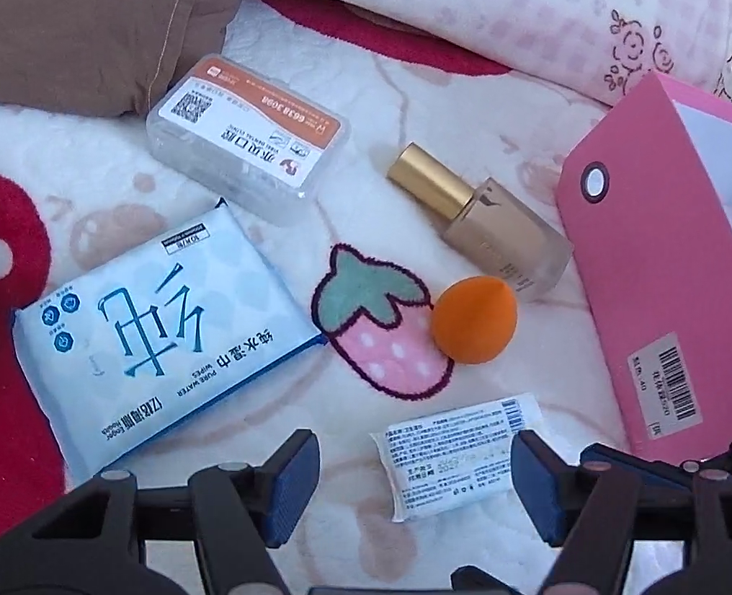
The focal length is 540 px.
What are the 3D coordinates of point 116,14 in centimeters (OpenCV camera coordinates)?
(-13.2, -14.6, 22.9)

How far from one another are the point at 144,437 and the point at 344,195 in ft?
0.528

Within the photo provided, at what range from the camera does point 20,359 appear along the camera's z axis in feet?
0.631

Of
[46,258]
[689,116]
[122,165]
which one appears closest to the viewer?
[46,258]

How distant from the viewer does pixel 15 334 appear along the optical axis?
19.4 cm

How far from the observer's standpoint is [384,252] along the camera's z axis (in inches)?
10.99

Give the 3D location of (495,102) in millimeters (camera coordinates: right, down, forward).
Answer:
(88, -137, 353)

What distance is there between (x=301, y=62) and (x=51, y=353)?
22.3 cm

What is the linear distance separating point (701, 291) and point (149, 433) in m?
0.256

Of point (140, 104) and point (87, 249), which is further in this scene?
point (140, 104)

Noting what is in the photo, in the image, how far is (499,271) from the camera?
293 millimetres

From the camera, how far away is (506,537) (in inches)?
9.01

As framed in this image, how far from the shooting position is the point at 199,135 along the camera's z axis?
236 mm

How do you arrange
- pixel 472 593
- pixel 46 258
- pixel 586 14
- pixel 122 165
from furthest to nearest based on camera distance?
1. pixel 586 14
2. pixel 122 165
3. pixel 46 258
4. pixel 472 593

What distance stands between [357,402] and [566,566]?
0.590 ft

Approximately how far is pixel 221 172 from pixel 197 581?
18.2cm

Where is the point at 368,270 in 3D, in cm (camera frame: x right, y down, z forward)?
(0.1, -1.3, 27.1)

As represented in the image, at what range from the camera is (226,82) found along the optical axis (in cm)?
25.1

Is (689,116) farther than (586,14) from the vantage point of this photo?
No

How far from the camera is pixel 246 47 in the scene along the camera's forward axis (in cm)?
30.6

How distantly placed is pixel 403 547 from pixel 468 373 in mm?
93

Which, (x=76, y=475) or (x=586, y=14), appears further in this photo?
(x=586, y=14)

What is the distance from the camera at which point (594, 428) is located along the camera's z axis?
272mm
